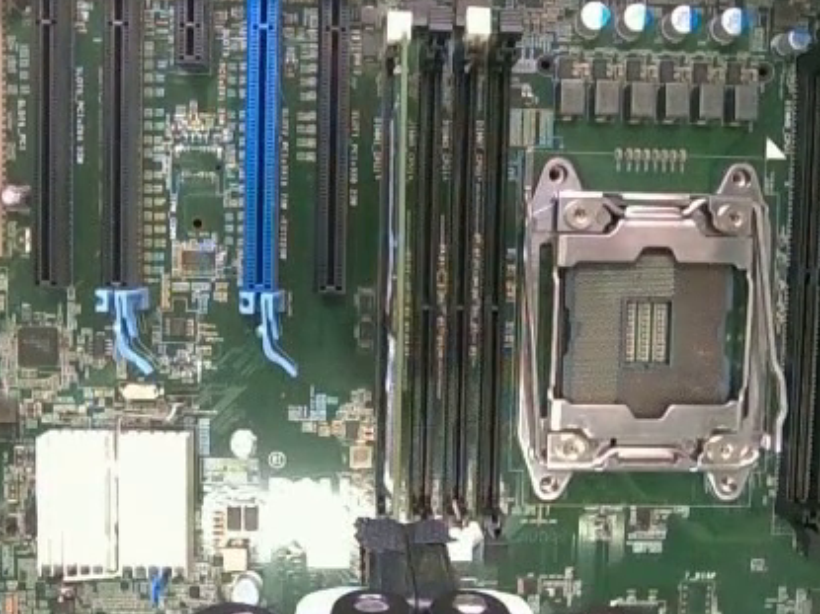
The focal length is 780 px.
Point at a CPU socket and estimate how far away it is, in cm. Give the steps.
Position in the image: (647, 338)
Edges: (652, 194), (652, 470)
Size in pixels = 470 - 194 = 276 px
Actual size ≈ 8.3 cm
Depth = focal length × actual size / size in pixels = 780 × 8.3 / 276 = 23.5 cm
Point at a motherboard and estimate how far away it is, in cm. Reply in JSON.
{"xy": [473, 180], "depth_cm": 23.1}
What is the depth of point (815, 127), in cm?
23.0
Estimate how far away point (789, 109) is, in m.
0.234
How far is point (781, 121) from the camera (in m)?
0.234
